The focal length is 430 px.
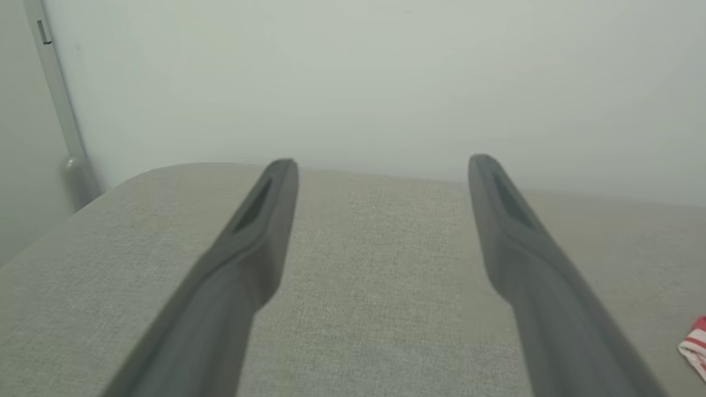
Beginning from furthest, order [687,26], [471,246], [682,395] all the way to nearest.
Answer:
[687,26] > [471,246] > [682,395]

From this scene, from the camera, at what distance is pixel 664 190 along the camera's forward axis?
1.986ft

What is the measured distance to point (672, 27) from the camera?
0.490 metres

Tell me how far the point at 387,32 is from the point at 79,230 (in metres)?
0.422

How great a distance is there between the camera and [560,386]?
0.062 metres

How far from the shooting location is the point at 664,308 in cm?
30.1

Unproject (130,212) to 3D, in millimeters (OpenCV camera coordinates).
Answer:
(-214, 11, 448)

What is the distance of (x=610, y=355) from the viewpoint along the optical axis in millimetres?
60

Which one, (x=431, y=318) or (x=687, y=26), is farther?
(x=687, y=26)

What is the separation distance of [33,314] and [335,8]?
46.6 cm

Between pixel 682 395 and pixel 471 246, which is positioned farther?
pixel 471 246

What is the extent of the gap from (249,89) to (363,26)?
21.0 centimetres

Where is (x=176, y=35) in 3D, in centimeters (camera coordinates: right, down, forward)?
(-26.8, -24.8, 65.9)

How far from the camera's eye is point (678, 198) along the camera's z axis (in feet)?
1.992

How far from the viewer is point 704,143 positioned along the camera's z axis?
0.558 meters

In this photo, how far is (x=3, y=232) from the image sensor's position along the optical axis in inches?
27.92

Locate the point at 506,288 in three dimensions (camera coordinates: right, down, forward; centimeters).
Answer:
(2.9, 1.7, 8.1)

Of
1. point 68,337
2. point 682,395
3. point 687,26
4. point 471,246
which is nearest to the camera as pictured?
point 682,395

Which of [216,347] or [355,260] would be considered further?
[355,260]

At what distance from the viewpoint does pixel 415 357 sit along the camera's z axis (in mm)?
281

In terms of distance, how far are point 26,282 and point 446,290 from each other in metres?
0.324

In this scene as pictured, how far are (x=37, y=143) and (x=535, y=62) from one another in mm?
777

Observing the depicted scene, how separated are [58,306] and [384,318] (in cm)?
23.2
